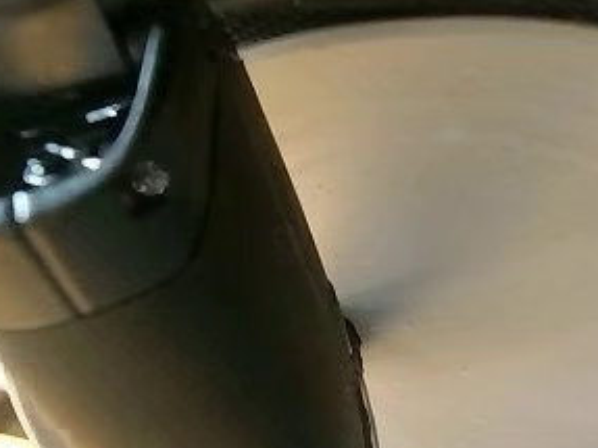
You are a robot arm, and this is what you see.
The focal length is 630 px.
Q1. Going by depth from the camera, is the point at [280, 226] the nearer one relative to the point at [403, 288]? Reply YES or NO.
A1. YES.

Q2. Going by depth from the camera, is the point at [528, 292] the nearer one relative to the point at [417, 36]? Reply YES or NO.
A2. NO.

Q3. Going by depth from the camera, is the point at [115, 230] the nearer one relative to the point at [465, 280]? Reply YES or NO.
A3. YES.

Q4. From the camera, how far is the point at [223, 390]?
A4. 2.4 in.

Q5. Give the 3D distance separating the point at [280, 226] and the point at [403, 288].
A5. 2.2 in.

